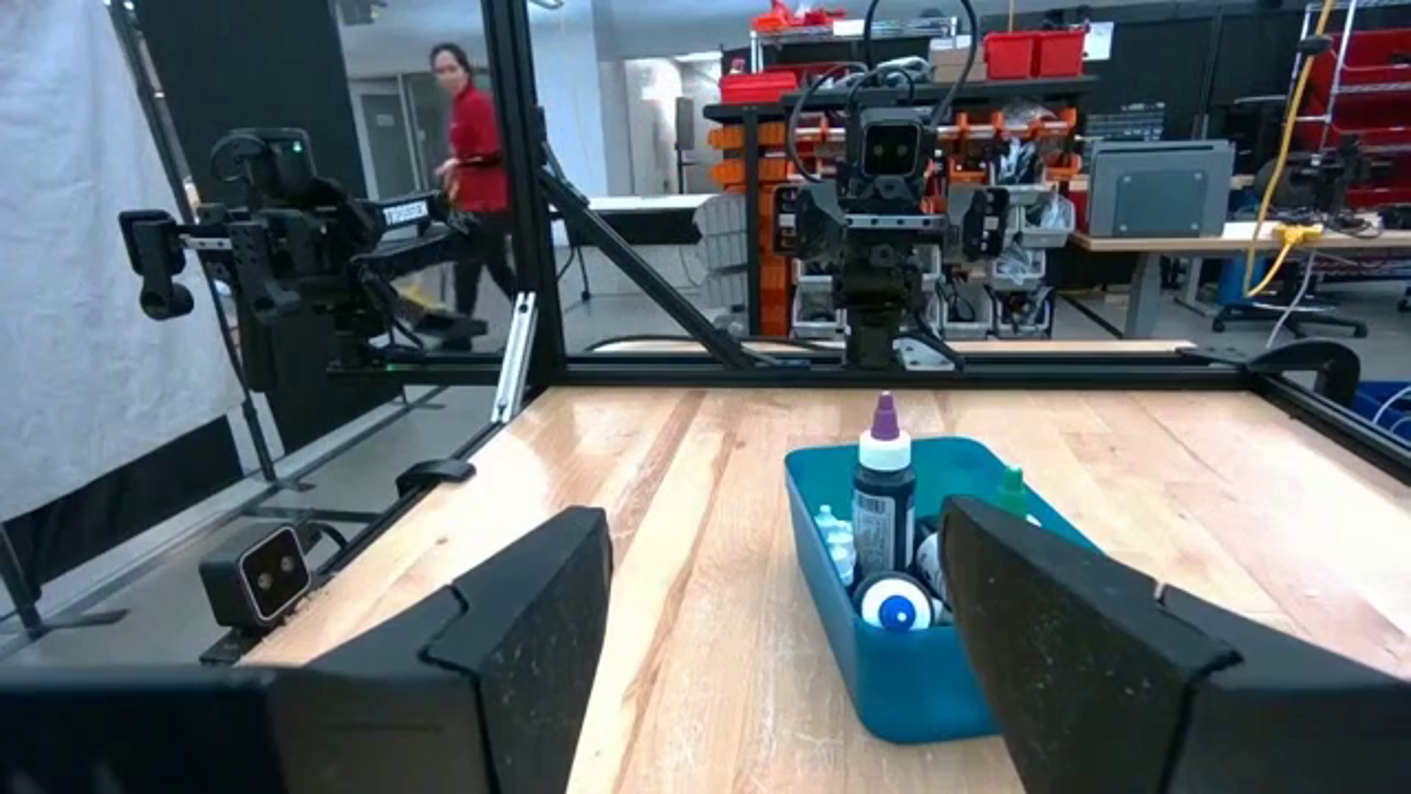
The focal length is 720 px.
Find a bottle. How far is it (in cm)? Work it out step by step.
Location: (885, 481)
Opposite edges: (854, 484), (914, 482)
Size in pixels = √((914 - 854)² + (484 - 482)²) = 60 px
True size ≈ 2.8 cm
Depth = focal length × true size / size in pixels = 720 × 2.8 / 60 = 33.6 cm
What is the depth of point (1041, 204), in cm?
205.3
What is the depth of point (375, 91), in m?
3.73
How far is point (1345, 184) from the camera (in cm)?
217.3
